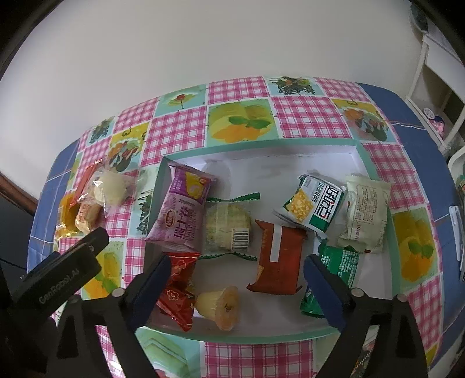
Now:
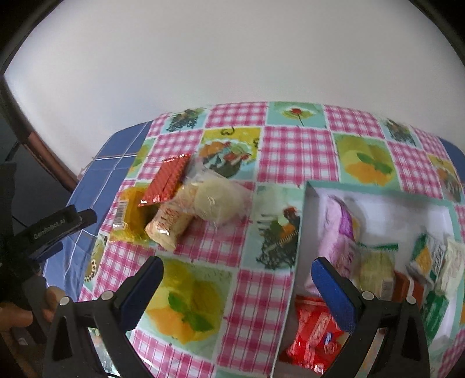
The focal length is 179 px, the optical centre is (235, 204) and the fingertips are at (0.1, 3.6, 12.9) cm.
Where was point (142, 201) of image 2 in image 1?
[71, 204]
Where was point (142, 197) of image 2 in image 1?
[71, 201]
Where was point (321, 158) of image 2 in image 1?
[191, 133]
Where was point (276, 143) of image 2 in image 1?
[158, 131]
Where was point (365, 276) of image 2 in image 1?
[211, 228]
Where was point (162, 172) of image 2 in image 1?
[83, 178]
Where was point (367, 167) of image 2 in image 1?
[237, 127]
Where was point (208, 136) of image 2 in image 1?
[114, 140]
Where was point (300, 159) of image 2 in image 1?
[173, 139]
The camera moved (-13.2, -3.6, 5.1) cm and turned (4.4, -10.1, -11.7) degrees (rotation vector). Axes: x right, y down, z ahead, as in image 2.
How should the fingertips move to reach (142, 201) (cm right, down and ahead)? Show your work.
In image 1: (71, 204)
Lens distortion: too large to triangulate
Depth: about 24.1 cm
Right of the camera: about -13.9 cm
Down from the camera: about -0.4 cm
From the fingertips = (right, down, depth) - fingertips = (-13.9, -0.4, 24.1) - (0.1, 3.6, 12.9) = (-14.0, -4.0, 11.2) cm
Between the fingers? no
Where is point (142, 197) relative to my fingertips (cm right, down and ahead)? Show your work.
In image 1: (71, 201)
Lens distortion: too large to triangulate
Depth: about 25.2 cm
Right of the camera: about -14.6 cm
Down from the camera: about -1.2 cm
From the fingertips = (right, down, depth) - fingertips = (-14.6, -1.2, 25.2) - (0.1, 3.6, 12.9) = (-14.7, -4.8, 12.3) cm
Between the fingers? no
